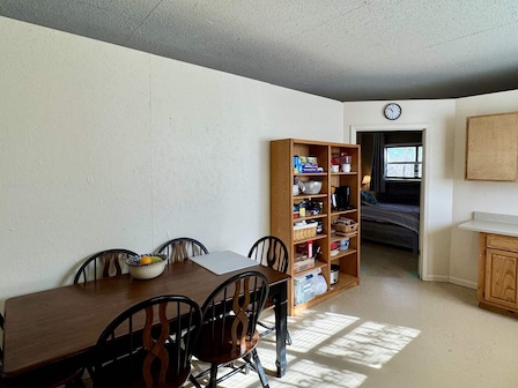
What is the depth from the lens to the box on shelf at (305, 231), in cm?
321.5
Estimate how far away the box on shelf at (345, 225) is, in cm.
373.6
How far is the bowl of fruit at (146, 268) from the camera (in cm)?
208.2
